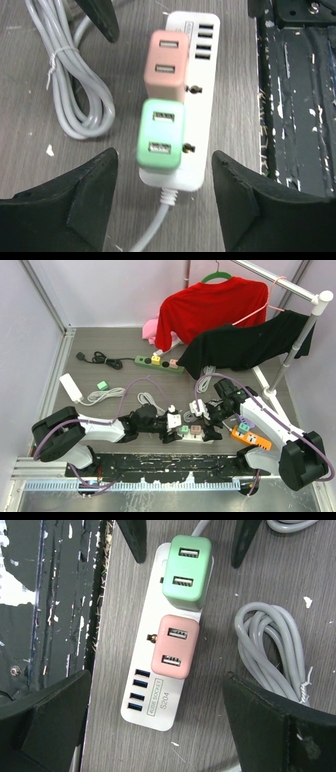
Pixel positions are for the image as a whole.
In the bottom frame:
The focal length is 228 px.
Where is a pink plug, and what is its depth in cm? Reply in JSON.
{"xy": [175, 646], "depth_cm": 14.6}
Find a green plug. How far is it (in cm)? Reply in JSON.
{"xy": [186, 569], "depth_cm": 14.0}
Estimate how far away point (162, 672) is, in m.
0.148
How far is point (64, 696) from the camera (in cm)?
11.1
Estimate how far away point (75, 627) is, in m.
0.234
